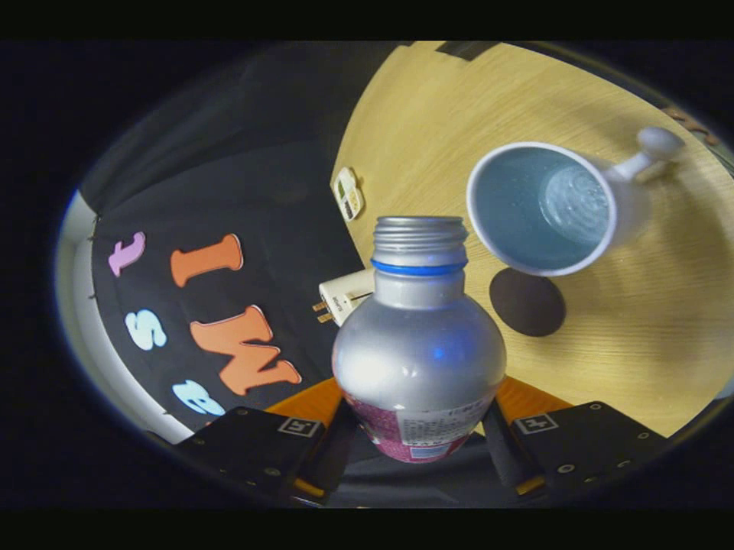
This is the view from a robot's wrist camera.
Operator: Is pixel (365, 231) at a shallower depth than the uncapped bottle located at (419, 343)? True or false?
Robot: false
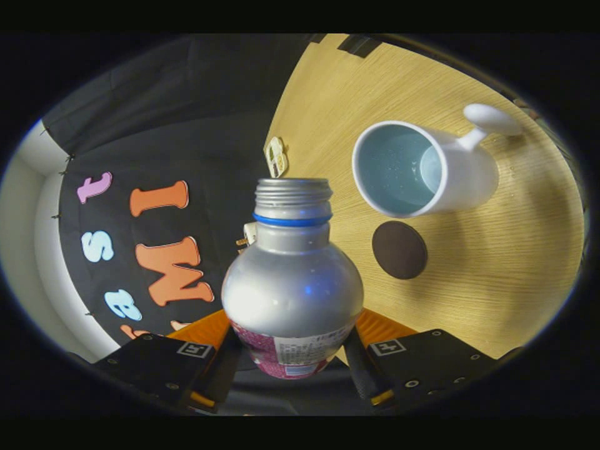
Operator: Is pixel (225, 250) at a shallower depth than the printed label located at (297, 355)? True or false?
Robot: false
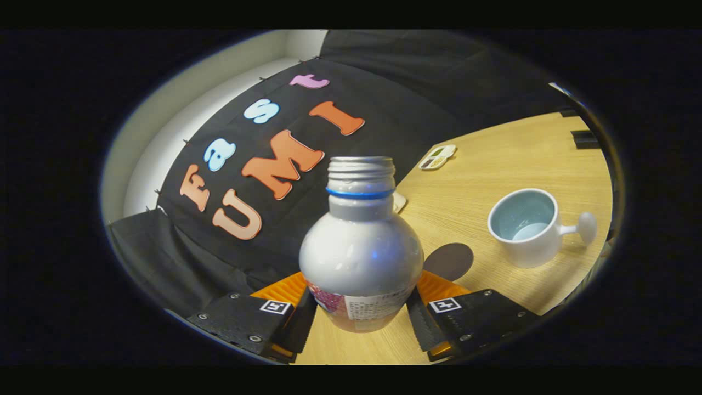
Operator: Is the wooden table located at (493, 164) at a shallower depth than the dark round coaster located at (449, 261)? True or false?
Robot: false
